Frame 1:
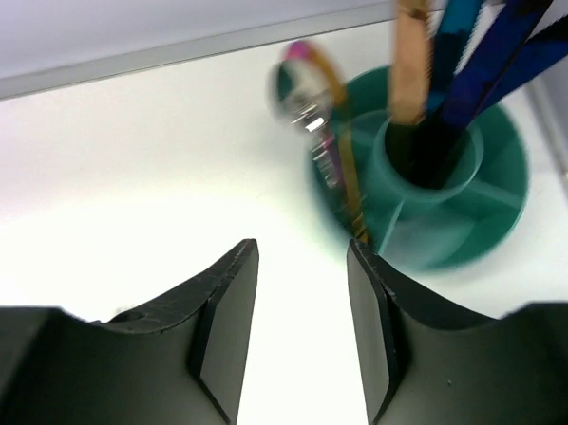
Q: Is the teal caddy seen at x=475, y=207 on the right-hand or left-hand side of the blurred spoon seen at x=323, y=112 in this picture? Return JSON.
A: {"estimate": "right"}
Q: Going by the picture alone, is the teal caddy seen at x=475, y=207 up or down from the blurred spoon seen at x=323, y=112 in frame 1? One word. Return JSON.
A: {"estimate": "down"}
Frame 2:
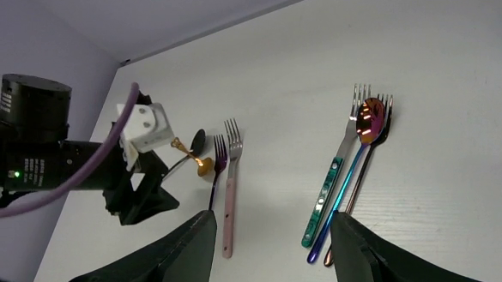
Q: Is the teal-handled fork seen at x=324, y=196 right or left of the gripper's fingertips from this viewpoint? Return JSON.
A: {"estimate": "right"}
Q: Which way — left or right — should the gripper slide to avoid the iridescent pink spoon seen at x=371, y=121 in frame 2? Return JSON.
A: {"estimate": "left"}
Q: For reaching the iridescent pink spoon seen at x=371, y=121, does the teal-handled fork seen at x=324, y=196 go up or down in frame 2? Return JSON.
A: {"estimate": "up"}
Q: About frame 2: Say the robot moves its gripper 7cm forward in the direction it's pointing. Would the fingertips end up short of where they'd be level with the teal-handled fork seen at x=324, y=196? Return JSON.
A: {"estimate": true}
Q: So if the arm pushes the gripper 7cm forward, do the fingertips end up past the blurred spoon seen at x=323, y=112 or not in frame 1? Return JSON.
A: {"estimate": false}
